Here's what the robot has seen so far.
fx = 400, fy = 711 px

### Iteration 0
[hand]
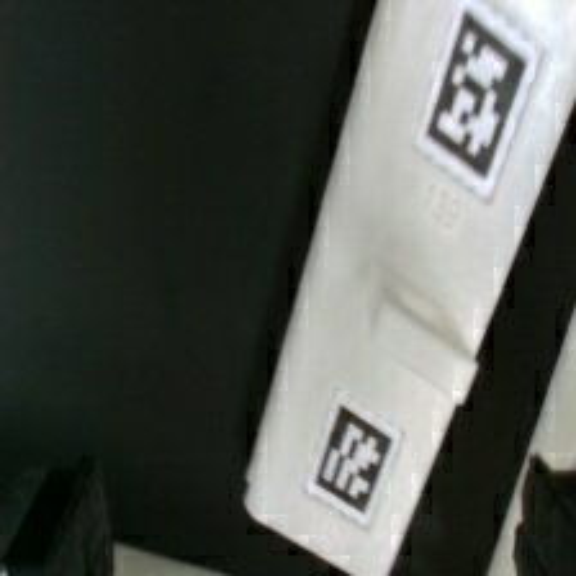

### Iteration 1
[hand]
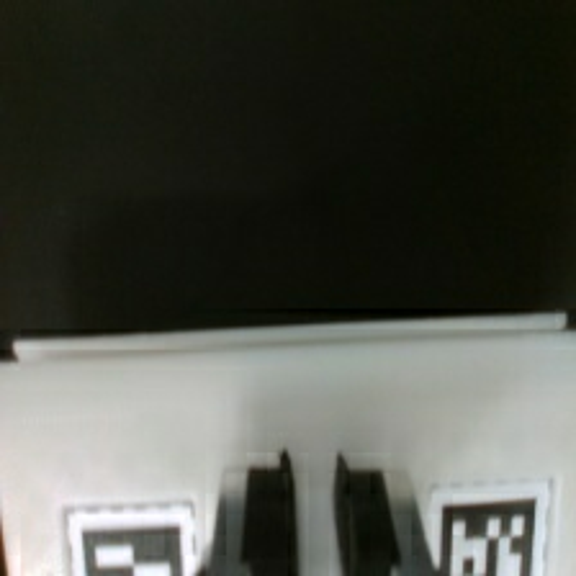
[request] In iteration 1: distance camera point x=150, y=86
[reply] approximately 89 mm
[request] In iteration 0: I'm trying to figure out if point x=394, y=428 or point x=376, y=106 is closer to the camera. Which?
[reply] point x=376, y=106
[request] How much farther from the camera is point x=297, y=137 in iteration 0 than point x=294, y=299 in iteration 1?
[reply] 29 mm
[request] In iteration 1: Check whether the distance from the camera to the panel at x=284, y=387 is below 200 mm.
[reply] yes
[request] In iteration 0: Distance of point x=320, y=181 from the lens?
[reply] approximately 128 mm
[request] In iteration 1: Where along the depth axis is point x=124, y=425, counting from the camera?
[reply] approximately 108 mm
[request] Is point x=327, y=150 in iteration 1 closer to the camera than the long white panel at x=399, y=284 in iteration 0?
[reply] yes
